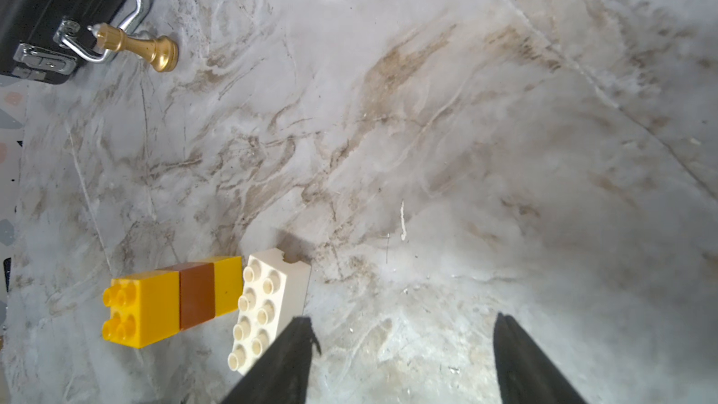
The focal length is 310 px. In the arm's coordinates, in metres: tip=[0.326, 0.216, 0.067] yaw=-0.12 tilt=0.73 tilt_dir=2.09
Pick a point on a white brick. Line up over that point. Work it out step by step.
White brick: pixel (269, 307)
Spot straight below the gripper: (460, 287)
Offset right in the image ≈ -0.101 m
Offset up in the image ≈ -0.019 m
Image right, in the arm's axes = (cos(yaw), sin(yaw)) = (cos(-0.12), sin(-0.12)) = (0.993, -0.120)
Image up, in the arm's axes = (-sin(yaw), cos(yaw)) = (0.120, 0.993)
Move = offset right · image right + offset up · image up = -0.101 · (0.993, -0.120) + (-0.019) · (0.120, 0.993) = (-0.103, -0.007) m
New position = tip + move = (0.326, 0.216) + (-0.103, -0.007) = (0.223, 0.209) m
Length of the move = √((-0.103)² + (-0.007)²) = 0.103 m
Already lined up (within 0.02 m)? 0.103 ≥ 0.02, so no
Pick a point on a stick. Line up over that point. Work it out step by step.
Stick: pixel (178, 300)
Spot straight below the gripper: (460, 287)
Offset right in the image ≈ -0.153 m
Offset up in the image ≈ -0.018 m
Image right, in the arm's axes = (cos(yaw), sin(yaw)) = (cos(-0.12), sin(-0.12)) = (0.993, -0.120)
Image up, in the arm's axes = (-sin(yaw), cos(yaw)) = (0.120, 0.993)
Move = offset right · image right + offset up · image up = -0.153 · (0.993, -0.120) + (-0.018) · (0.120, 0.993) = (-0.154, 0.000) m
New position = tip + move = (0.326, 0.216) + (-0.154, 0.000) = (0.172, 0.216) m
Length of the move = √((-0.154)² + 0.000²) = 0.154 m
Already lined up (within 0.02 m)? 0.154 ≥ 0.02, so no
